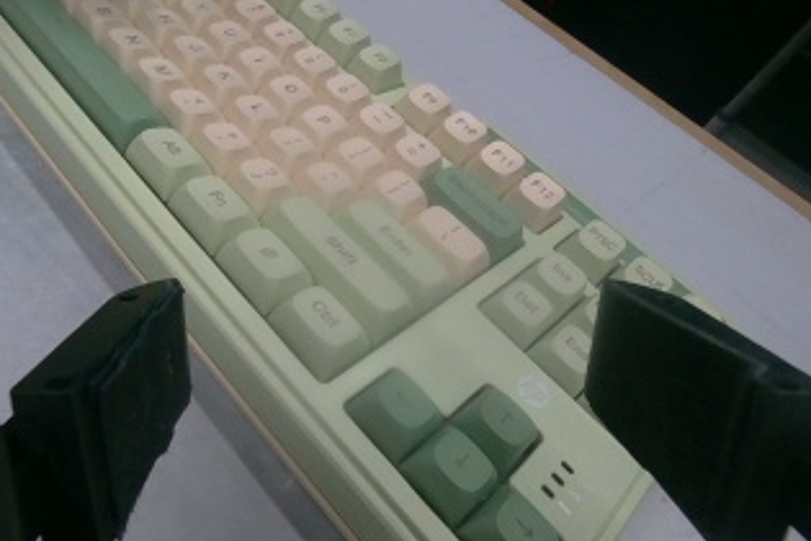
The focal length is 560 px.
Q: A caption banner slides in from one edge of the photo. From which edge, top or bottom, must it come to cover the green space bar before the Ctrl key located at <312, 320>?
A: top
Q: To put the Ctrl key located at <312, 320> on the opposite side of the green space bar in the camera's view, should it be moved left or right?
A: left
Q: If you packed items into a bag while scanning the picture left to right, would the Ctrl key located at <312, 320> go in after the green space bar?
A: yes
